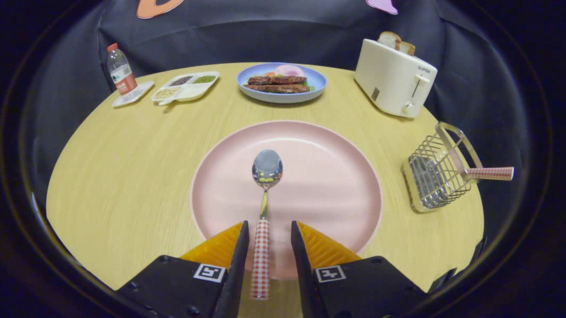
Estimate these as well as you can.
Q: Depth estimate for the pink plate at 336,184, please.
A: 187 millimetres.
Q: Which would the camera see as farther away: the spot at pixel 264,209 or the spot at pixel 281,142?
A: The spot at pixel 281,142.
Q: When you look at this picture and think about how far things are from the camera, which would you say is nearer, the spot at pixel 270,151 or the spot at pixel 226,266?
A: The spot at pixel 226,266.
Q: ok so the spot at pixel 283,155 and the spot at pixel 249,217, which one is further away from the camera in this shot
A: The spot at pixel 283,155.
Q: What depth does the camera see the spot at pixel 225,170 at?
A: 188 millimetres.
